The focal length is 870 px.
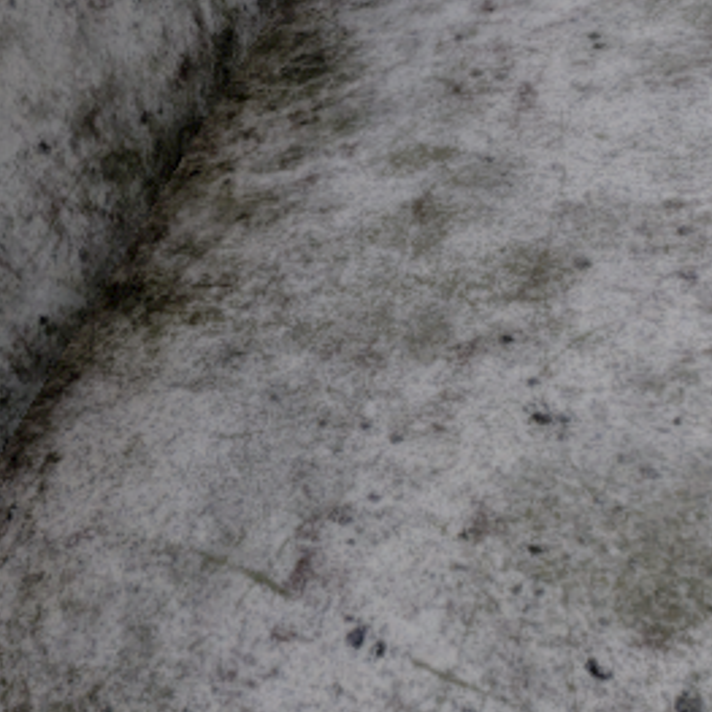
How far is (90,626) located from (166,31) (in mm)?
1210

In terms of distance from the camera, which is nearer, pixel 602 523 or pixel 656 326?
pixel 602 523

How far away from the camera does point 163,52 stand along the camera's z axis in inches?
70.5

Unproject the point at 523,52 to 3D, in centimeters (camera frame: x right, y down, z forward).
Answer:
(35, -63, 173)

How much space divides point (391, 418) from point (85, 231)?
0.74 meters

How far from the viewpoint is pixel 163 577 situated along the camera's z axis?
4.07 ft

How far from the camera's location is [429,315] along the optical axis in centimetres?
138

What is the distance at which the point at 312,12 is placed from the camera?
2.12 metres

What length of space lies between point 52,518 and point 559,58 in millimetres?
1255

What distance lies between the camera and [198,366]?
1.47 metres

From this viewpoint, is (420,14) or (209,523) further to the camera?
(420,14)

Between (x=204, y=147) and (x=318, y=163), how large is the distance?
32 cm

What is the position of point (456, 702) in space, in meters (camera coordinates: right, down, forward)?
(0.11, 0.37, 1.03)

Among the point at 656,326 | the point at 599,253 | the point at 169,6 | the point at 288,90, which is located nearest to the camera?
the point at 656,326

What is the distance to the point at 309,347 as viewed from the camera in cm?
142

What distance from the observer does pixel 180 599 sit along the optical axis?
121cm

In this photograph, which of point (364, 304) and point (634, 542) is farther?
point (364, 304)

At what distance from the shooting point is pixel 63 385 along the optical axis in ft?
5.06

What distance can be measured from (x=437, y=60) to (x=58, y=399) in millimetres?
1038

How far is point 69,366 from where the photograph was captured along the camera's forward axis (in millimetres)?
1568

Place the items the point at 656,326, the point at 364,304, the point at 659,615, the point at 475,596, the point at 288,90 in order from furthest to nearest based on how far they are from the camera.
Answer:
the point at 288,90, the point at 364,304, the point at 656,326, the point at 475,596, the point at 659,615

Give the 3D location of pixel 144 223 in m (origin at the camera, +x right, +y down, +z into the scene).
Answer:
(-0.44, -0.28, 1.77)

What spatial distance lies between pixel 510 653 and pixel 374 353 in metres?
0.49
